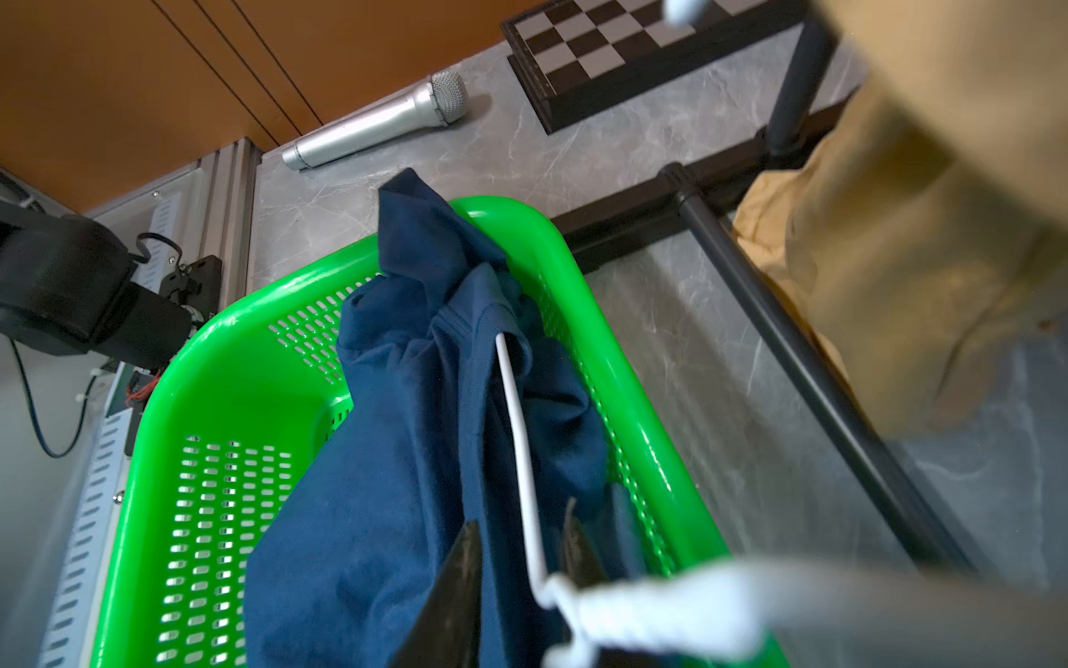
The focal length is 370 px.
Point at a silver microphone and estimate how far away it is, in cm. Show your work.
Location: (376, 123)
Opposite edges: (293, 170), (465, 88)
Span in pixels = sqrt((465 - 293)^2 + (170 - 88)^2) = 191 px
Physical span ≈ 23.3 cm
Depth = focal length * physical span / span in pixels = 370 * 23.3 / 191 = 45.1 cm
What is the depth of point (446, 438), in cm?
17.1
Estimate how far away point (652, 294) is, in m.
0.287
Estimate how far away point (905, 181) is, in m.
0.096
